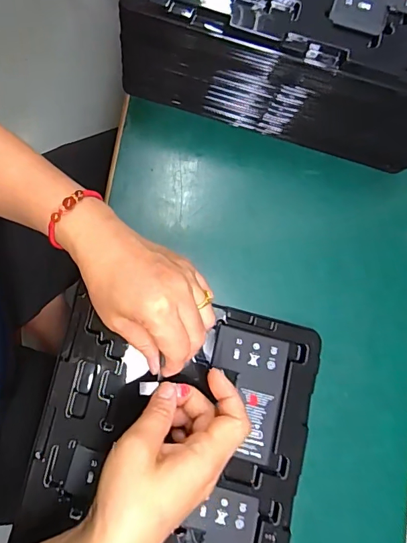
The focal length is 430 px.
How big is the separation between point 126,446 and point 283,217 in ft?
0.812

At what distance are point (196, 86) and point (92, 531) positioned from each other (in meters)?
0.335

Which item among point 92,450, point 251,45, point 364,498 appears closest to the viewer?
point 251,45

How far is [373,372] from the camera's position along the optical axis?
0.431 metres

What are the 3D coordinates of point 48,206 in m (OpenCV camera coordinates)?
(-0.126, -0.054, 0.324)

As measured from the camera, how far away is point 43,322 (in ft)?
2.340

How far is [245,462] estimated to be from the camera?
400 millimetres

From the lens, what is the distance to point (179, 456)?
0.985ft

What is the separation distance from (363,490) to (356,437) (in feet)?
0.136

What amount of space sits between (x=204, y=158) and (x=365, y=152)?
14.3 cm

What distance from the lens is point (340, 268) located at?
0.439 metres

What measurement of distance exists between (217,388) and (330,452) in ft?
0.450

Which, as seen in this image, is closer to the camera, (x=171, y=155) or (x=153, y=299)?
(x=153, y=299)

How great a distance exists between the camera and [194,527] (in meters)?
0.390

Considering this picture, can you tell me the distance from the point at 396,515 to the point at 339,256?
219mm

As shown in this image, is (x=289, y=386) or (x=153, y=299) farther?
(x=289, y=386)

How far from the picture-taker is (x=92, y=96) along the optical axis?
148.9 centimetres

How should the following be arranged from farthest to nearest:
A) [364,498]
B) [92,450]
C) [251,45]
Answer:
[364,498]
[92,450]
[251,45]

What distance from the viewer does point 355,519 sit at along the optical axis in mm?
418

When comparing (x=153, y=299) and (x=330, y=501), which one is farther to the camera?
(x=330, y=501)

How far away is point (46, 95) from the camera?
57.80 inches

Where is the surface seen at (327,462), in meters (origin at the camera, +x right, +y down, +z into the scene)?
(0.095, 0.154, 0.415)

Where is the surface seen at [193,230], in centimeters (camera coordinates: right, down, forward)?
(-1.5, -4.3, 41.4)
